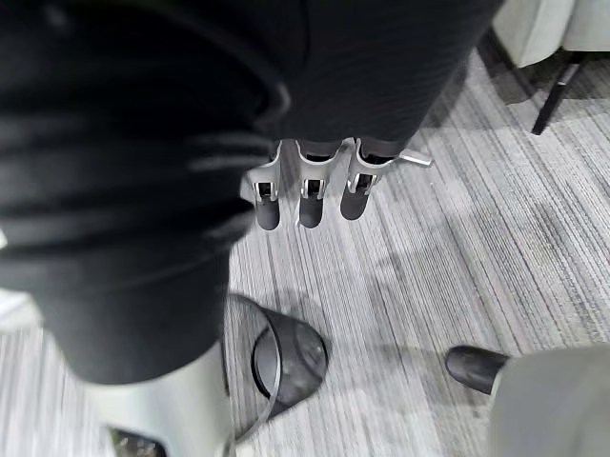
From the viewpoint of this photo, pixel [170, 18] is 0.039 meters away.
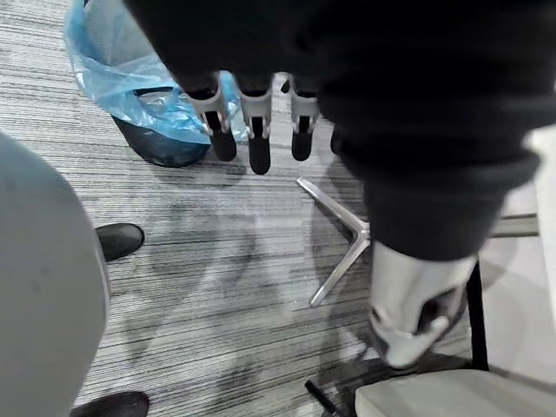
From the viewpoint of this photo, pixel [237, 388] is 0.589 meters away.
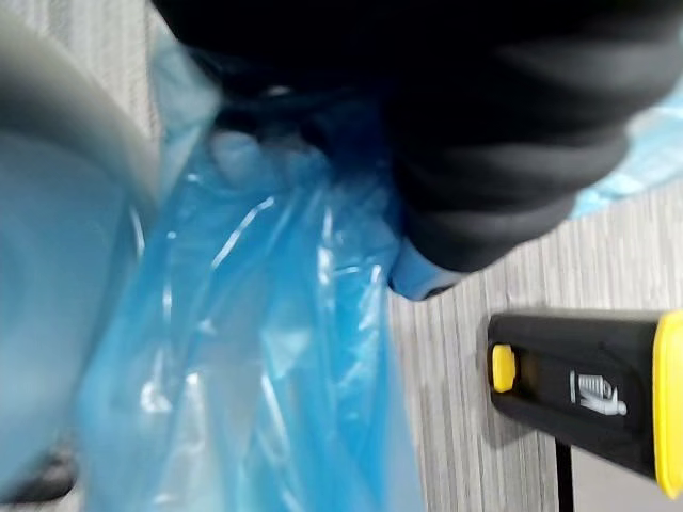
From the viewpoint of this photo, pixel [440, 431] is 0.825 meters away.
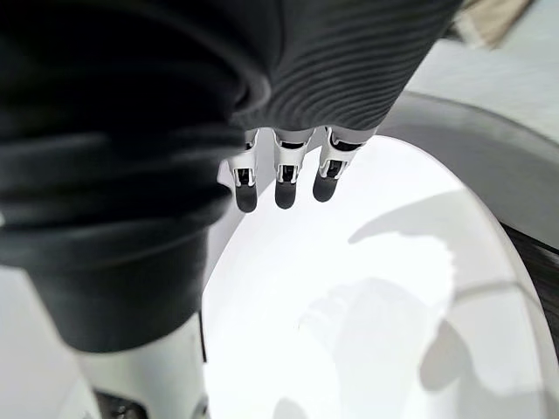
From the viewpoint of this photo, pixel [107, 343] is 0.055 meters away.
